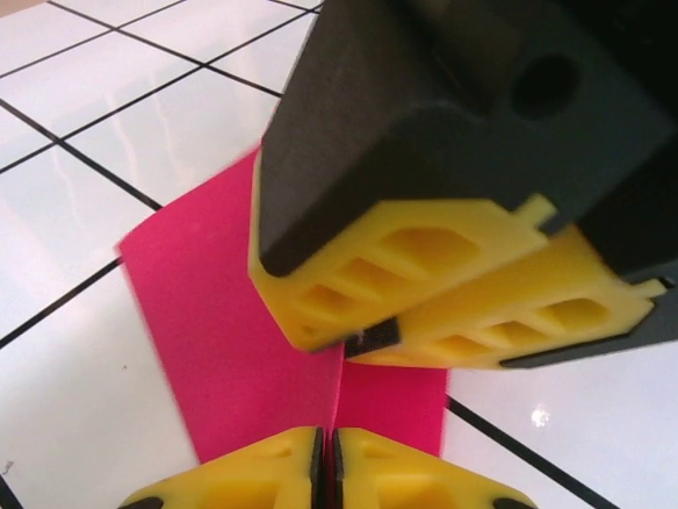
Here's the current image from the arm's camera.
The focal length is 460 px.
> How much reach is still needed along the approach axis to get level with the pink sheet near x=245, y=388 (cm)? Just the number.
4
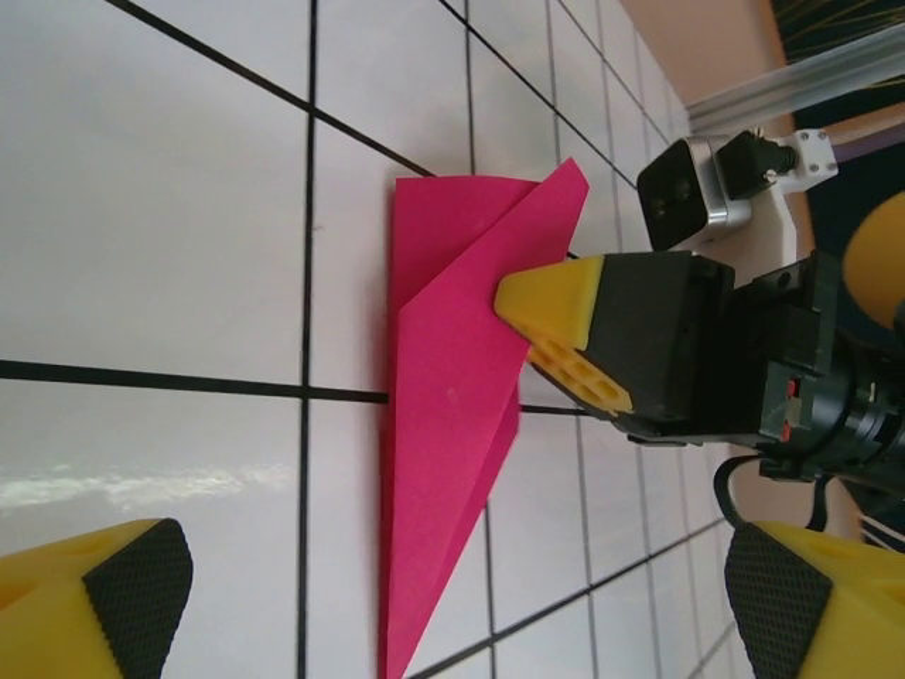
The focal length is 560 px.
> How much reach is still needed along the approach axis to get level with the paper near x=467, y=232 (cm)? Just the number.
15
